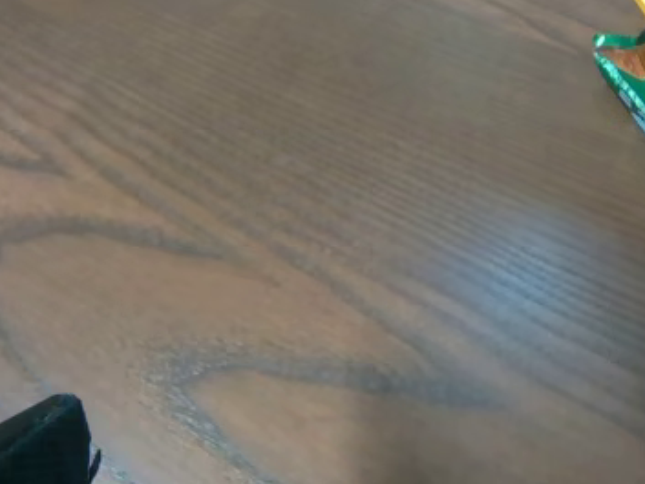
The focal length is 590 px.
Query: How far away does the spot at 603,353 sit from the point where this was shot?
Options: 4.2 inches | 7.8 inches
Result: 7.8 inches
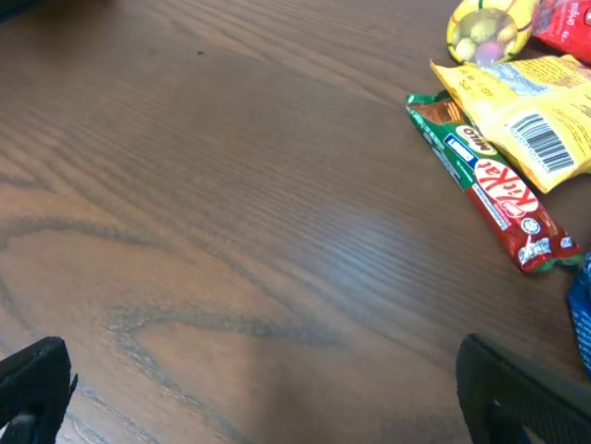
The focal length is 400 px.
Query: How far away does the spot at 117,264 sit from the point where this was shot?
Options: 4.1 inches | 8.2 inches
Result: 8.2 inches
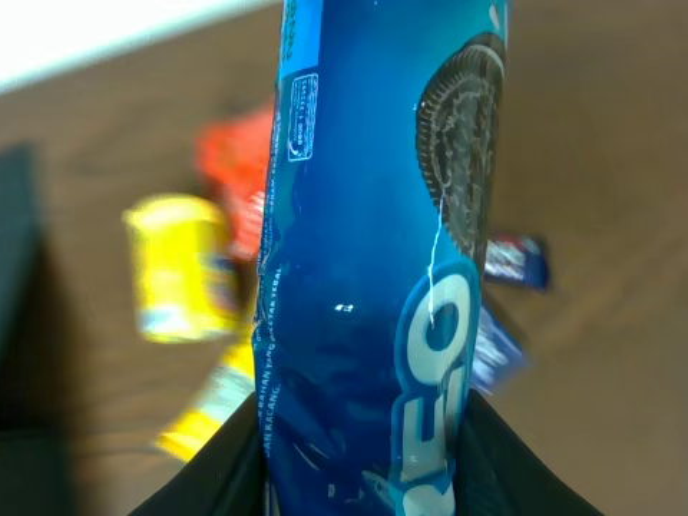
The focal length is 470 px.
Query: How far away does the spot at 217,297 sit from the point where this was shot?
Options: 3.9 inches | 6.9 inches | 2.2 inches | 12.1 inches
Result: 12.1 inches
